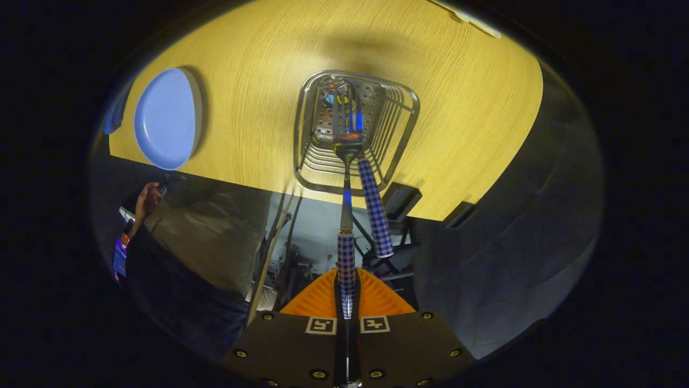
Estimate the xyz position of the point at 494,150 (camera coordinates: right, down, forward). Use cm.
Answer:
(25.3, -10.1, 21.7)

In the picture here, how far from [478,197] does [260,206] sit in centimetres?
56.4

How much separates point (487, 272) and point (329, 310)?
557 mm

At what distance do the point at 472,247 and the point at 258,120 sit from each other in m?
0.661

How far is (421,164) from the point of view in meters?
0.251

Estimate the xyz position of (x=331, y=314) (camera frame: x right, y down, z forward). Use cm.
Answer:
(-1.0, 6.9, 7.5)

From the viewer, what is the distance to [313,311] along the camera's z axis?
3.02 inches

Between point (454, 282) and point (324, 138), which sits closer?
point (324, 138)

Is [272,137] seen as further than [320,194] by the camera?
No

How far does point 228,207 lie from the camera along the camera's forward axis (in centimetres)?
35.3

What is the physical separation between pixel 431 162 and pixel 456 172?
0.061m

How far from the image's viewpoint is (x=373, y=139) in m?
0.216

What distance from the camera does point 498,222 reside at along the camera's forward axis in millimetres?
389

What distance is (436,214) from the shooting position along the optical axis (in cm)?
35.7

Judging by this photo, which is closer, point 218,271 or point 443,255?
point 218,271

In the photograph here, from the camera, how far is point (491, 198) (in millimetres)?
330

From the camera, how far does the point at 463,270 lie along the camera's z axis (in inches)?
17.97
